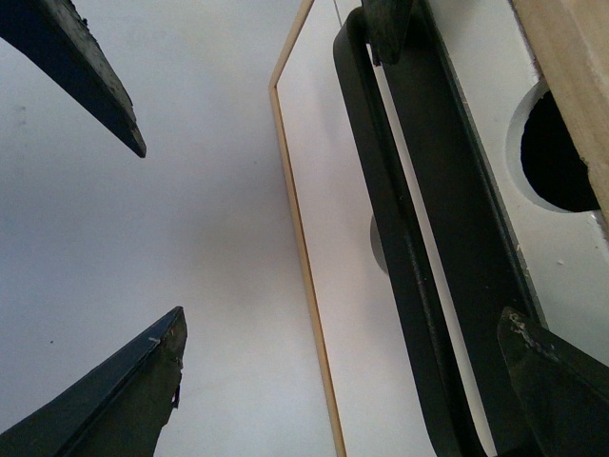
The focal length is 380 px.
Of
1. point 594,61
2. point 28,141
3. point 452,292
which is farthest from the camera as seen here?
point 28,141

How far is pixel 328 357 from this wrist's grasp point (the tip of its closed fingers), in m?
0.15

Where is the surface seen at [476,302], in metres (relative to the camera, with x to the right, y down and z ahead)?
(0.053, 0.021, 0.116)

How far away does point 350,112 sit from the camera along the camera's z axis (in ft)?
0.45

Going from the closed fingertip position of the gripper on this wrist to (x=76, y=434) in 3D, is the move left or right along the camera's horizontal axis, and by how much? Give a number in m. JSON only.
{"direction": "left", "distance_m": 0.045}

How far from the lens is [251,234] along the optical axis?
272mm

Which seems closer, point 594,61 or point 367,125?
point 594,61

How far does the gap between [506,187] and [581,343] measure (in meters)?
0.05

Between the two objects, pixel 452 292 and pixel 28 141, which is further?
pixel 28 141

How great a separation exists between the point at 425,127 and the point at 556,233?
0.179ft

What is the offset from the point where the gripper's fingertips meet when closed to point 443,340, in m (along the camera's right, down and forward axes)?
(0.030, 0.007, 0.003)

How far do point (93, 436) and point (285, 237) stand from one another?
0.22 metres

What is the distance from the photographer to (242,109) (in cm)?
30.4

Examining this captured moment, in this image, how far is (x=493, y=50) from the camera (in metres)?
0.12

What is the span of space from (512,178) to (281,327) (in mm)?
181

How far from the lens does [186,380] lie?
0.741 feet

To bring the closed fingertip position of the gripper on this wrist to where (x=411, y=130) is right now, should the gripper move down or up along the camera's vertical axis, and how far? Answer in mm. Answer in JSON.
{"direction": "up", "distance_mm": 59}

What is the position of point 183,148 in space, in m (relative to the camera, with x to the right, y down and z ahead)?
(-0.089, -0.062, 0.275)

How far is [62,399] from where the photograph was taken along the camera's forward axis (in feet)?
0.22

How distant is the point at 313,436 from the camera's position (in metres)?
0.24

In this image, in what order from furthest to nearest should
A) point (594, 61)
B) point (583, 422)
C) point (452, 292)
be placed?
point (452, 292), point (594, 61), point (583, 422)

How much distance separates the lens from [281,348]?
9.94 inches

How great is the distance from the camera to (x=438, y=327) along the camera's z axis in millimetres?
105

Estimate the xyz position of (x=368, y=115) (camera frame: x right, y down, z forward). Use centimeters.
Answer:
(2.1, -3.9, 12.6)

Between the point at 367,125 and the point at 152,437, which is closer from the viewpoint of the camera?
the point at 152,437

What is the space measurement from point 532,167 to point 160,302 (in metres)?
0.21
